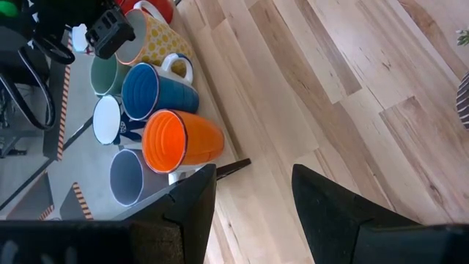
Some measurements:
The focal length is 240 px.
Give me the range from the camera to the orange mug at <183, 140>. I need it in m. roughly 0.298 m
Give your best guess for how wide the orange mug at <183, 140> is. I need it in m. roughly 0.081 m
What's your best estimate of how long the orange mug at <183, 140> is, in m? roughly 0.121 m
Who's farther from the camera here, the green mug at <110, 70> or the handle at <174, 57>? the green mug
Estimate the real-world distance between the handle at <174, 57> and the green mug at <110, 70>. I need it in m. roughly 0.160 m
